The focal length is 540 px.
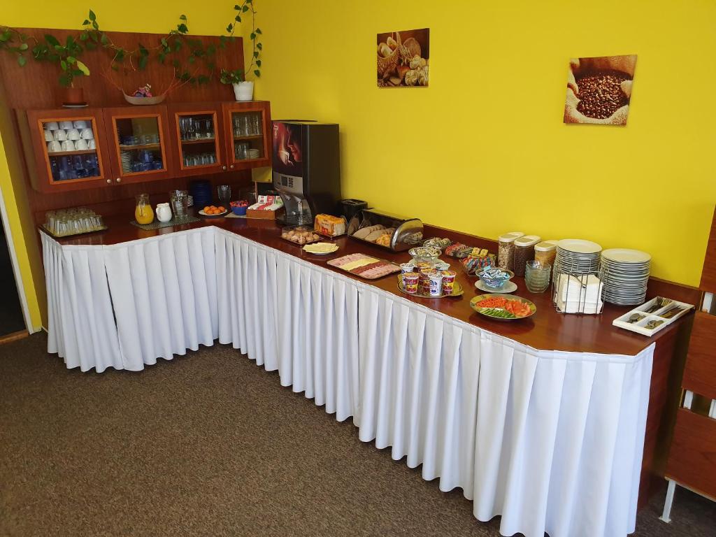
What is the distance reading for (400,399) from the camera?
2.21 meters

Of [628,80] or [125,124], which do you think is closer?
[628,80]

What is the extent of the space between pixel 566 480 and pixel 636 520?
51 cm

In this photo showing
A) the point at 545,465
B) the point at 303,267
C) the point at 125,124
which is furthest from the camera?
the point at 125,124

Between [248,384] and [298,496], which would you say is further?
[248,384]

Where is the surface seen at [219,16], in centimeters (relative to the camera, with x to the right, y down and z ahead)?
(-93, -169, 365)

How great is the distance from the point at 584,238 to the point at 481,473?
1.04 m

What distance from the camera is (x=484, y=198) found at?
101 inches

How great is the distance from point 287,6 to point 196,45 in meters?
0.66

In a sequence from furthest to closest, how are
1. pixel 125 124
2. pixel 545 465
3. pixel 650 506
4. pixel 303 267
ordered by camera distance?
pixel 125 124 > pixel 303 267 > pixel 650 506 > pixel 545 465

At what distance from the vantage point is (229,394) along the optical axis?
2832 millimetres

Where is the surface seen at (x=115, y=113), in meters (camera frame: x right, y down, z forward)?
(-1.35, -0.86, 3.03)

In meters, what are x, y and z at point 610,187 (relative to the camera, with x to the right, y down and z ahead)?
(0.98, -0.32, 2.12)

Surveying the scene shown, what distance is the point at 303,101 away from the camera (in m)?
3.45

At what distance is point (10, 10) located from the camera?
2896mm

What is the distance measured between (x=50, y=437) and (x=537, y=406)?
215cm

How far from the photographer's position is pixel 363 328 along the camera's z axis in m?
2.30

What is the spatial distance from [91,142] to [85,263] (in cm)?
71

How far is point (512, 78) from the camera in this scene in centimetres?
231

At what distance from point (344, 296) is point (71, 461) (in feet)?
4.50

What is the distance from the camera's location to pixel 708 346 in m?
1.76

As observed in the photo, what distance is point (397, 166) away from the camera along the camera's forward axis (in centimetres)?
293

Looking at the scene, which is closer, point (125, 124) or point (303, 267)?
point (303, 267)
